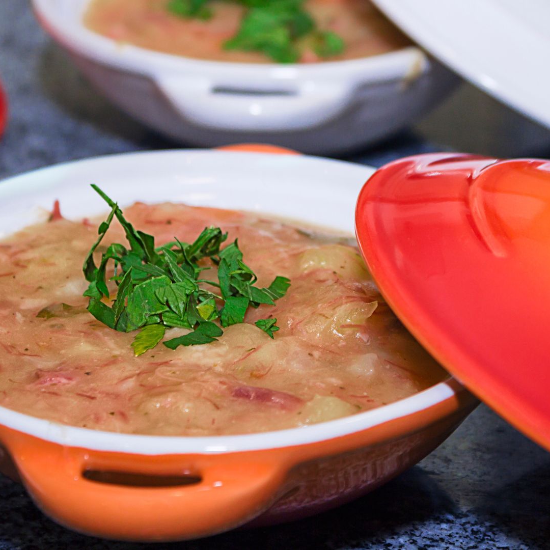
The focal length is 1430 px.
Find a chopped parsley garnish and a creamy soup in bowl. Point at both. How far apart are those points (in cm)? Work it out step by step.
Chopped parsley garnish: at (172, 287), depth ~ 38.7 cm
Creamy soup in bowl: at (176, 387), depth ~ 36.3 cm
Difference in the image plane ~ 2.5 cm
Depth difference = 38.7 - 36.3 = 2.4 cm
Straight-line distance = sqrt(difference in the image plane**2 + depth difference**2) = sqrt(2.5**2 + 2.4**2) = 3.5 cm
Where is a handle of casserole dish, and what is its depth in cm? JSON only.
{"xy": [144, 504], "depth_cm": 33.1}
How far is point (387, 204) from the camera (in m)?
0.390
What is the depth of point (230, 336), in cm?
38.3
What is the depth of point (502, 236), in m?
0.375
